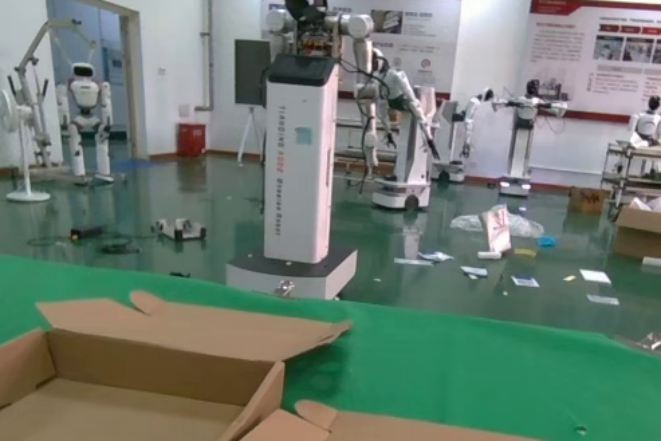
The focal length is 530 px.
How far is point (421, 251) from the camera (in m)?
4.081
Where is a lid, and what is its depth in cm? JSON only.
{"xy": [200, 323], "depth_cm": 66.0}
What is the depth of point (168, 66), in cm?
628.3
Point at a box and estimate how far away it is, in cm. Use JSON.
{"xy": [93, 420], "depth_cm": 46.1}
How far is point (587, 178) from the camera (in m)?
6.533
